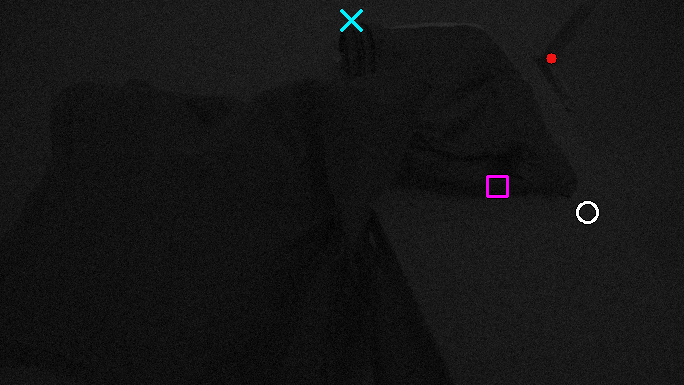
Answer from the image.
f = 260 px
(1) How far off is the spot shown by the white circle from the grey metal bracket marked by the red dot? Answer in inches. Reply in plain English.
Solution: Straight line: 29.7 in.
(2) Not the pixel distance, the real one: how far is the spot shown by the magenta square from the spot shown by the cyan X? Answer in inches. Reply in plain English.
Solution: That's roughly 8.8 in.
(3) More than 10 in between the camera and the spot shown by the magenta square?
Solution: no
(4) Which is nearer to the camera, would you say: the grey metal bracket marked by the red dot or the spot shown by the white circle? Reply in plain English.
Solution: the spot shown by the white circle
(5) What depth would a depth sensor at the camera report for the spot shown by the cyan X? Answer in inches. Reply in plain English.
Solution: Maybe 10.7 in.
